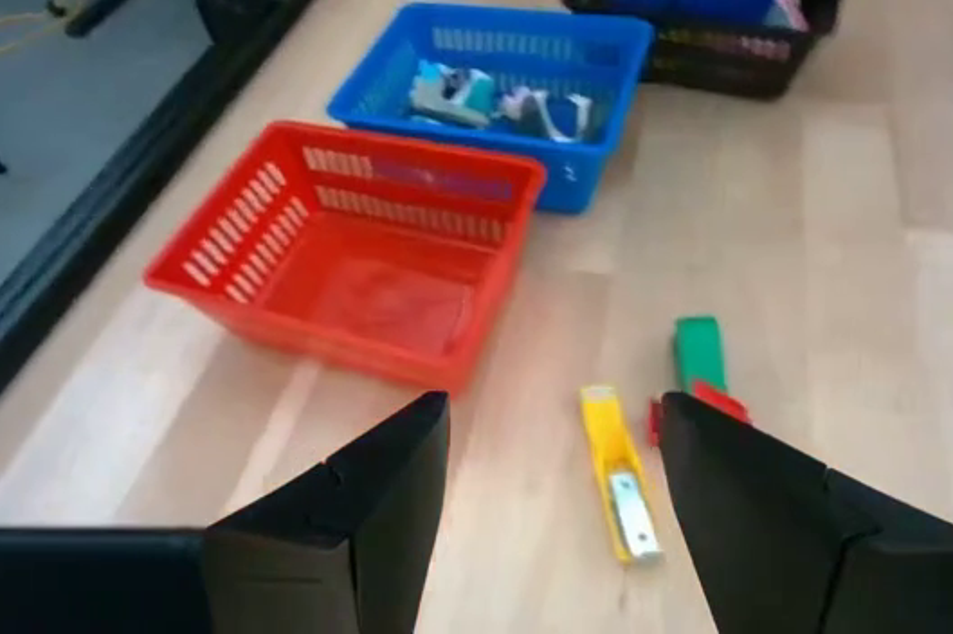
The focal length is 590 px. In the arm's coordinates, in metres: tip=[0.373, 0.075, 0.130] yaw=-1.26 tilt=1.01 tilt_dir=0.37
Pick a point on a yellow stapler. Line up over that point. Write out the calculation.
Yellow stapler: at (615, 474)
Spot straight below the gripper: (557, 587)
Error right in the picture ~ 0.026 m
Error up in the picture ~ 0.042 m
Picture right, in the arm's axes = (cos(yaw), sin(yaw)) = (cos(-1.26), sin(-1.26)) = (0.306, -0.952)
Picture up, in the arm's axes = (-sin(yaw), cos(yaw)) = (0.952, 0.306)
Move = error right * picture right + error up * picture up = 0.026 * (0.306, -0.952) + 0.042 * (0.952, 0.306) = (0.048, -0.012) m
Target = tip + move = (0.373, 0.075) + (0.048, -0.012) = (0.421, 0.063) m
Length of the move = sqrt(0.048**2 + (-0.012)**2) = 0.049 m
Lined up to begin with (within 0.02 m)? 0.049 >= 0.02, so no
